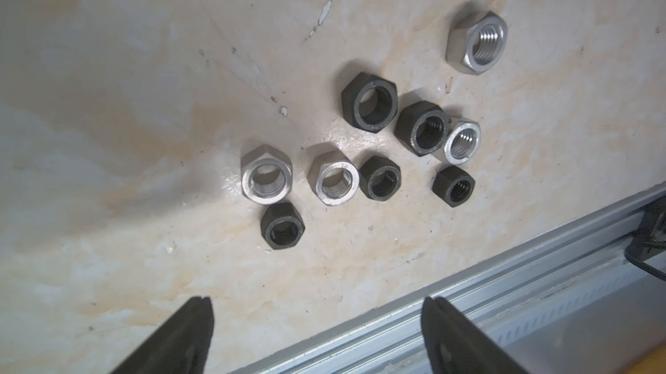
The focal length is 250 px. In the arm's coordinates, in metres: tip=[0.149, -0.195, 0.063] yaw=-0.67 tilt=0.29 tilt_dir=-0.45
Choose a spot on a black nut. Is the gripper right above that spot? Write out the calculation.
Black nut: at (375, 102)
Going straight down, the gripper lands at: (283, 219)
Gap right in the picture ≈ 0.047 m
Gap up in the picture ≈ 0.059 m
Picture right, in the arm's axes = (cos(yaw), sin(yaw)) = (cos(-0.67), sin(-0.67)) = (0.784, -0.621)
Picture up, in the arm's axes = (-sin(yaw), cos(yaw)) = (0.621, 0.784)
Move = gap right · picture right + gap up · picture up = 0.047 · (0.784, -0.621) + 0.059 · (0.621, 0.784) = (0.073, 0.017) m
New position = tip + move = (0.149, -0.195) + (0.073, 0.017) = (0.222, -0.178) m
Distance to move = √(0.073² + 0.017²) = 0.075 m
Lined up (within 0.02 m)? 0.075 ≥ 0.02, so no
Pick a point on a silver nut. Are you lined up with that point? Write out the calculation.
Silver nut: at (477, 42)
Going straight down, the gripper lands at: (283, 219)
Gap right in the picture ≈ 0.101 m
Gap up in the picture ≈ 0.084 m
Picture right, in the arm's axes = (cos(yaw), sin(yaw)) = (cos(-0.67), sin(-0.67)) = (0.784, -0.621)
Picture up, in the arm's axes = (-sin(yaw), cos(yaw)) = (0.621, 0.784)
Move = gap right · picture right + gap up · picture up = 0.101 · (0.784, -0.621) + 0.084 · (0.621, 0.784) = (0.131, 0.003) m
New position = tip + move = (0.149, -0.195) + (0.131, 0.003) = (0.280, -0.192) m
Distance to move = √(0.131² + 0.003²) = 0.131 m
Lined up (within 0.02 m)? 0.131 ≥ 0.02, so no
